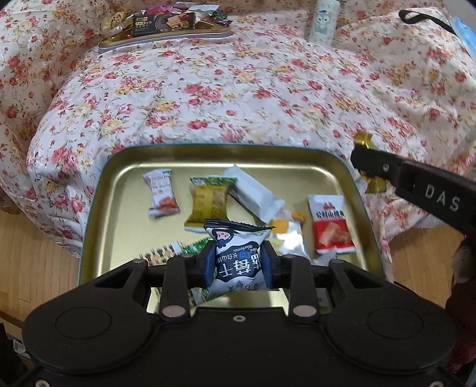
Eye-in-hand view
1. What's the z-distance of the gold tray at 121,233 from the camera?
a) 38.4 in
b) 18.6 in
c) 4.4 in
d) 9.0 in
d
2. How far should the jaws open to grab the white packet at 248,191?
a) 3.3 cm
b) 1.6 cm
a
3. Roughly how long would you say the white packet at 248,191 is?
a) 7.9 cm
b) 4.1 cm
a
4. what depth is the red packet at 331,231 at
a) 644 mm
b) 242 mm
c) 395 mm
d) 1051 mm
b
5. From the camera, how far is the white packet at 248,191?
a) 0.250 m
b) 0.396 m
a
